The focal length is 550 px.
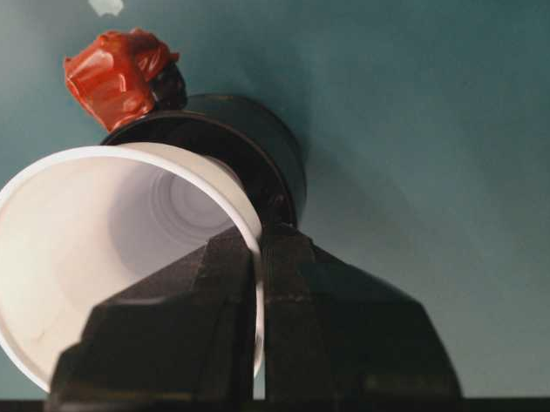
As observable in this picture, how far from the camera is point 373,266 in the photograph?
241 mm

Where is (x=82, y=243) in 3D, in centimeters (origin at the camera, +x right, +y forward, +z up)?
(-5.3, 15.2, -1.0)

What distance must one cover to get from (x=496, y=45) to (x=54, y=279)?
17.6 cm

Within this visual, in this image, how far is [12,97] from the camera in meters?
0.239

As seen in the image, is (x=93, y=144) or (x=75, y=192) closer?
(x=75, y=192)

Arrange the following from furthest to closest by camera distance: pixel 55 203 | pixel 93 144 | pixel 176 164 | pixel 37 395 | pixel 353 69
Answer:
1. pixel 37 395
2. pixel 93 144
3. pixel 353 69
4. pixel 55 203
5. pixel 176 164

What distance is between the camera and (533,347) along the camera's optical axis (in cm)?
24.3

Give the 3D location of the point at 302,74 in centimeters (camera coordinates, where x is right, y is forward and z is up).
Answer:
(1.1, 22.1, 5.3)

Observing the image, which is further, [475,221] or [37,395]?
[37,395]

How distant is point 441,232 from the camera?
0.763ft

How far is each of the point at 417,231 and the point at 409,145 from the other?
3.8 centimetres

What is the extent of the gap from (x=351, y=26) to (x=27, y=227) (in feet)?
0.463

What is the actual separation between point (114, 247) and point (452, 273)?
0.148 meters

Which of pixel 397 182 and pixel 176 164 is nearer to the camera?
pixel 176 164

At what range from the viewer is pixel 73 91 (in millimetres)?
166

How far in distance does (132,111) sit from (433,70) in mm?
118

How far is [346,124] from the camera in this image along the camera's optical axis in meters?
0.225

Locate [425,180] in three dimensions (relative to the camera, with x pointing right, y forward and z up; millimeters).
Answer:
(63, 227, 11)

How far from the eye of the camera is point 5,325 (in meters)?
0.131

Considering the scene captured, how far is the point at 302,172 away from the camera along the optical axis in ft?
0.720

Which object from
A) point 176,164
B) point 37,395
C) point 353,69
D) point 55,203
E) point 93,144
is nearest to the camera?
point 176,164

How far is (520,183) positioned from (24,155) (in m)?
0.216

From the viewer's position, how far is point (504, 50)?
0.683ft
